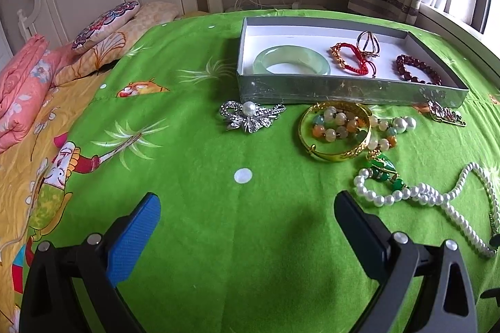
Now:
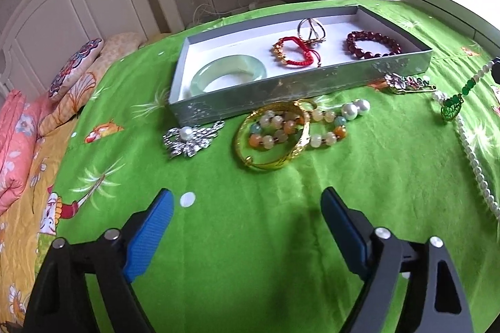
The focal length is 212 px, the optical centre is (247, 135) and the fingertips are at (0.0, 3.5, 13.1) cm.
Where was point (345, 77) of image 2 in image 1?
[395, 94]
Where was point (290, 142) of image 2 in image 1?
[350, 139]
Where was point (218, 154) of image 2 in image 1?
[279, 137]
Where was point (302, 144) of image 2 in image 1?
[366, 143]
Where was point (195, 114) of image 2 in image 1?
[257, 92]
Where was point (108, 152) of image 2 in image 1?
[146, 111]
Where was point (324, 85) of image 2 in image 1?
[378, 96]
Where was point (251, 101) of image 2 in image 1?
[315, 93]
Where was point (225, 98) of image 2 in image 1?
[289, 84]
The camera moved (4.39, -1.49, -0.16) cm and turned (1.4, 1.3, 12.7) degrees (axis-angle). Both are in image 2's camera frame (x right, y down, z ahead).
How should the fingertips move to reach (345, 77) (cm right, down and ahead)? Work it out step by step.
Match in image 1: (395, 94)
Lens distortion: too large to triangulate
Depth ≈ 17.2 cm
Right of the camera ≈ 8.8 cm
Down from the camera ≈ -5.2 cm
Offset = (right, down, depth) - fingertips = (8.8, -5.2, 17.2) - (0.0, 3.5, 13.1) = (8.8, -8.7, 4.1) cm
Between the fingers? no
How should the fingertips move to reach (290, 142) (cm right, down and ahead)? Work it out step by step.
Match in image 1: (350, 139)
Lens distortion: too large to triangulate
Depth ≈ 15.7 cm
Right of the camera = (x - centre x) · depth / focal length = (290 - 247) · 15.7 / 212 = 3.2 cm
Down from the camera = (y - centre y) · depth / focal length = (142 - 135) · 15.7 / 212 = 0.5 cm
Offset = (right, down, depth) - fingertips = (3.2, 0.5, 15.7) - (0.0, 3.5, 13.1) = (3.2, -3.0, 2.6) cm
Between the fingers? no
